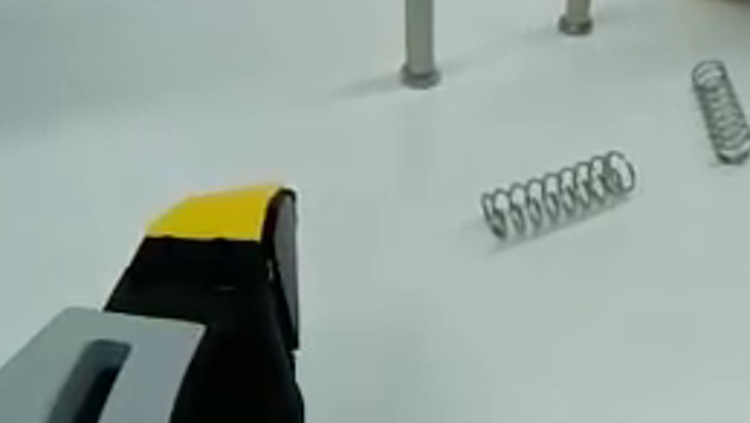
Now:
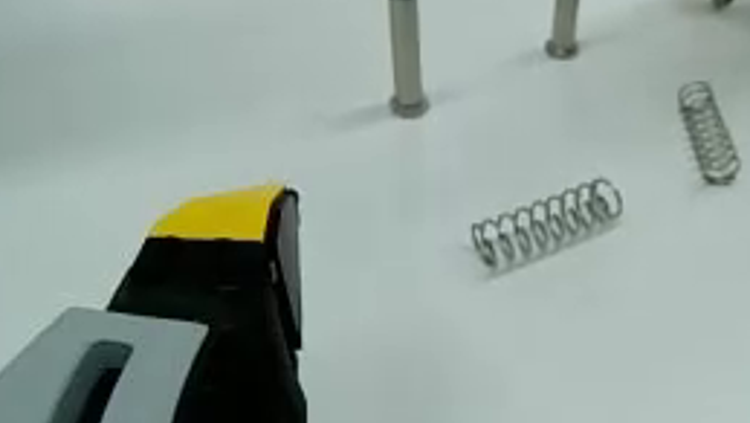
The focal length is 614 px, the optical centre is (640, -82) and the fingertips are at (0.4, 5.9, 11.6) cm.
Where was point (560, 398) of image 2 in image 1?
[568, 374]
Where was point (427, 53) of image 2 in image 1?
[439, 24]
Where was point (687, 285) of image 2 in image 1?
[699, 262]
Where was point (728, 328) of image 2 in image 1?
[739, 307]
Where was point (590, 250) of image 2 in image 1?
[602, 224]
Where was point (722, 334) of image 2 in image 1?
[733, 313]
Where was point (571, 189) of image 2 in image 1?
[585, 162]
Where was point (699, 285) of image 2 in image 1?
[710, 262]
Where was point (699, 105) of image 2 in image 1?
[713, 84]
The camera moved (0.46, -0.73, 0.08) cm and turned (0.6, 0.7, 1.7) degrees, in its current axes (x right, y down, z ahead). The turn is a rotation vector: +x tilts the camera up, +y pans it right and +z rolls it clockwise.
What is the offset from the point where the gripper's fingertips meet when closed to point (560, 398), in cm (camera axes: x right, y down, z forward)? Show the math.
Same point in image 1: (568, 374)
Lens distortion: too large to triangulate
Depth by eye ≈ 13.0 cm
Right of the camera ≈ -2.2 cm
Down from the camera ≈ 13.2 cm
From the fingertips = (right, down, depth) - fingertips = (-2.2, 13.2, 13.0) - (0.4, 5.9, 11.6) = (-2.6, 7.3, 1.4) cm
Would the fingertips close on that exact spot? no
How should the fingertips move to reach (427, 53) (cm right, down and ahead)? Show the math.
Same point in image 1: (439, 24)
Lens distortion: too large to triangulate
Depth by eye ≈ 28.0 cm
Right of the camera ≈ -10.3 cm
Down from the camera ≈ 6.5 cm
From the fingertips = (right, down, depth) - fingertips = (-10.3, 6.5, 28.0) - (0.4, 5.9, 11.6) = (-10.7, 0.6, 16.4) cm
Would the fingertips close on that exact spot? no
